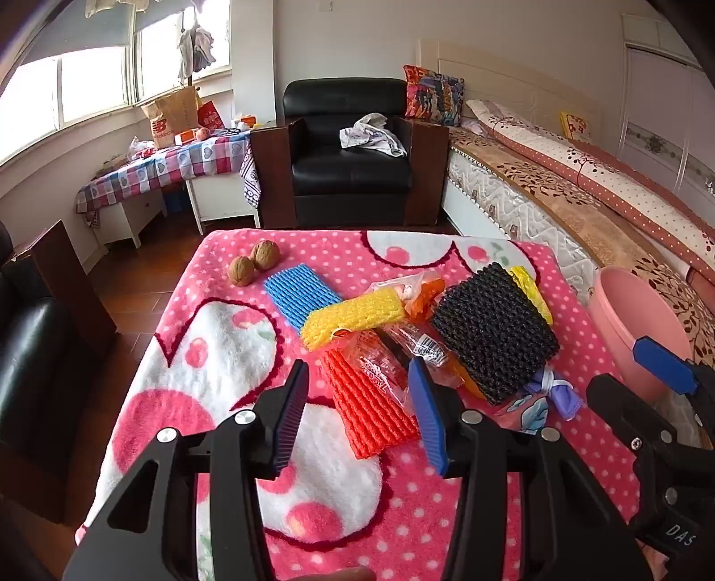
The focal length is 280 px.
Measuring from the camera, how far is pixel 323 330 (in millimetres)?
201

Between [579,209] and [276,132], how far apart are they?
1.173 meters

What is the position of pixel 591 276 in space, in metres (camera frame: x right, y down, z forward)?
(0.537, -0.041, 0.466)

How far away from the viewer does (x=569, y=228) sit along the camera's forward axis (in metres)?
0.512

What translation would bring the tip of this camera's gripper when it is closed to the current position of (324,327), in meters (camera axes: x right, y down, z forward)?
(-0.025, -0.010, 0.071)

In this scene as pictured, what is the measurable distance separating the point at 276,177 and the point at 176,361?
1139 millimetres

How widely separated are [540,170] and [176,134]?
183.9 cm

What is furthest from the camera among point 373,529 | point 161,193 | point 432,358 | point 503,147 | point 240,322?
point 161,193

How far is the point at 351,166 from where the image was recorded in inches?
46.04

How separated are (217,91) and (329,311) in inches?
80.26

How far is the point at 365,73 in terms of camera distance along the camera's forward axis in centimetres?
136.6

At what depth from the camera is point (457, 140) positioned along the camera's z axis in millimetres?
1118

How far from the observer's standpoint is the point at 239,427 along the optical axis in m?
0.070

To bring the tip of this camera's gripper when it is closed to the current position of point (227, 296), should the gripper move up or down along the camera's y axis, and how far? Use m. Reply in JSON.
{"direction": "up", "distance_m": 0.032}

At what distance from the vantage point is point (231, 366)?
8.50 inches

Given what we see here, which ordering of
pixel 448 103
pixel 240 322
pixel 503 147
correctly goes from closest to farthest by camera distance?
pixel 240 322 < pixel 503 147 < pixel 448 103

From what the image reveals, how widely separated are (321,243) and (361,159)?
1.008 meters

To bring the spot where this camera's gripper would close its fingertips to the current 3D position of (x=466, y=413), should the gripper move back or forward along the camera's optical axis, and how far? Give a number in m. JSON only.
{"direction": "back", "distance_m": 0.053}

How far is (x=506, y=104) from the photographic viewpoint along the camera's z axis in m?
1.379

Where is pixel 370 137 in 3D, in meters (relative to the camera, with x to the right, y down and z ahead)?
(0.060, -0.795, 1.234)

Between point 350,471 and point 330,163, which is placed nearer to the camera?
point 350,471

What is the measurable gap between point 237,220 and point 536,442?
1651 millimetres

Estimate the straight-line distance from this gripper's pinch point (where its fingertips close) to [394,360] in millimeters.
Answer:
72

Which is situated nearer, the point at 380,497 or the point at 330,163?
the point at 380,497

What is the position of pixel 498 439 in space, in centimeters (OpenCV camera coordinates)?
(4.0, 4.2, 6.4)

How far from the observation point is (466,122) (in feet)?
4.522
